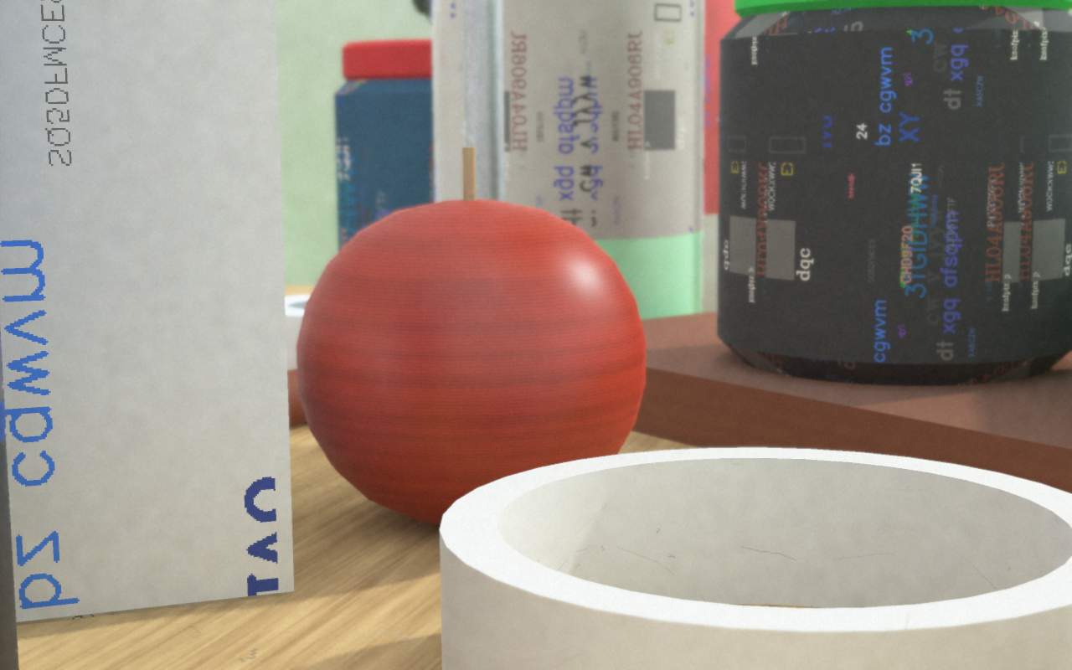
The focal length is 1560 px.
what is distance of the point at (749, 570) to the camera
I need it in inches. 9.8 in
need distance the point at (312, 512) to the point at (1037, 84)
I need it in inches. 7.1 in
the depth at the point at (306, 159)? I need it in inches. 41.3 in
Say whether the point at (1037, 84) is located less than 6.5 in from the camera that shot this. no
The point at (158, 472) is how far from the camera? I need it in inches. 9.7 in
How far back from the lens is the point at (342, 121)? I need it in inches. 23.9 in
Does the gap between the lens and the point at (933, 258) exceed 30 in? no
